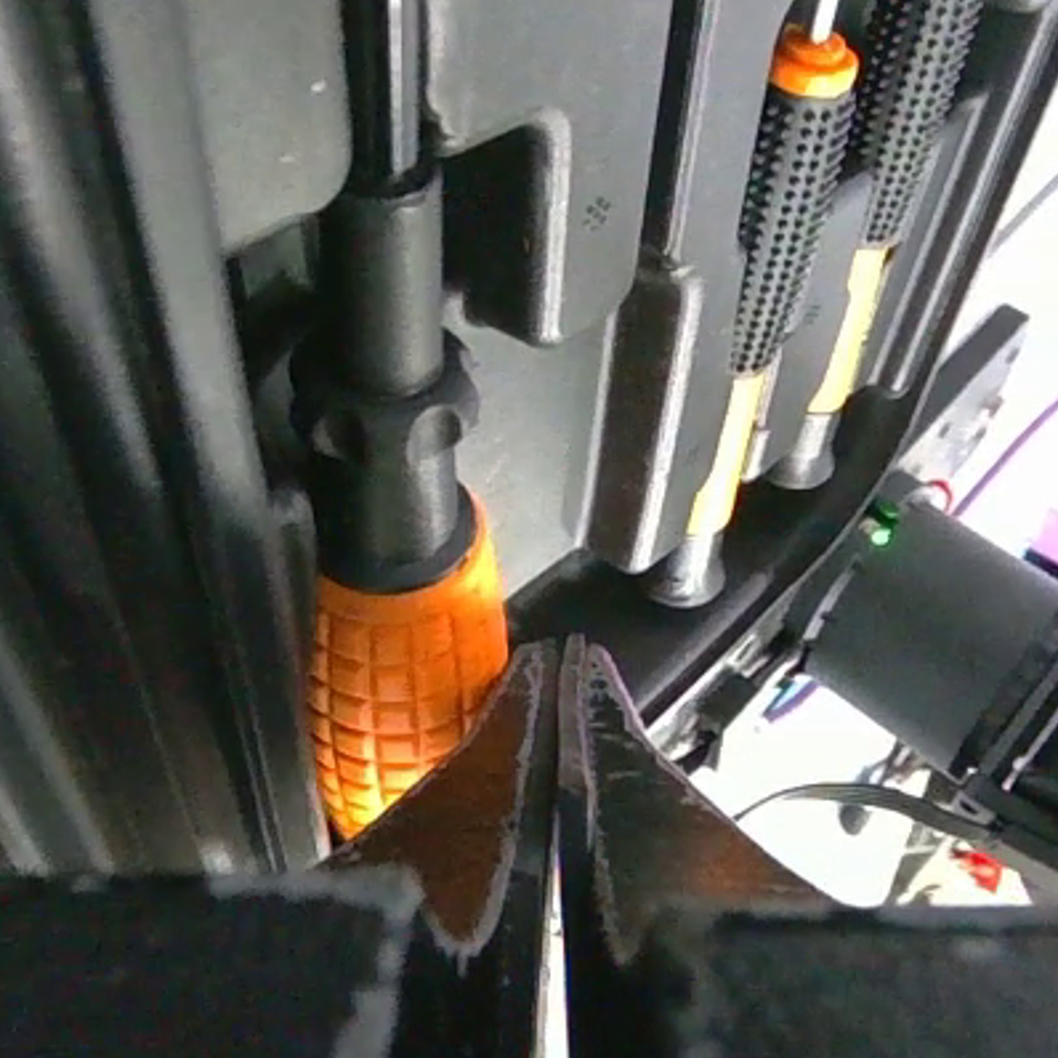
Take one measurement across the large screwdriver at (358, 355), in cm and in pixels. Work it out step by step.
True span ≈ 1.7 cm
Endpoints: (296, 359), (460, 350)
Span in pixels = √((460 - 296)² + (359 - 350)²) = 164 px
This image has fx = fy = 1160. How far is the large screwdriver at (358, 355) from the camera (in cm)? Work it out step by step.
Depth = focal length · true span / span in pixels = 1160 · 1.7 / 164 = 12.0 cm
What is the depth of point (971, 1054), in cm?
3.1
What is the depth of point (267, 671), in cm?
11.4
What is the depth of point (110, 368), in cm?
8.2
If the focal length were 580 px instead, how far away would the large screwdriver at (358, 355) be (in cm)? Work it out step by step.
Depth = focal length · true span / span in pixels = 580 · 1.7 / 164 = 6.0 cm
